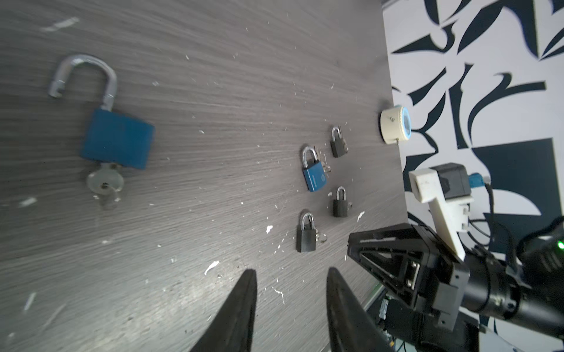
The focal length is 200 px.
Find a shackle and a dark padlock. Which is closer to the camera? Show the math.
Shackle: at (71, 61), depth ≈ 14.3 cm
Dark padlock: at (339, 203), depth ≈ 34.4 cm
Compare the depths: 14.3 < 34.4
Closer: shackle
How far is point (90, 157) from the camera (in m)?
0.138
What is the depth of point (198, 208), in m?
0.194
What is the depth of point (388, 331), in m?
0.395
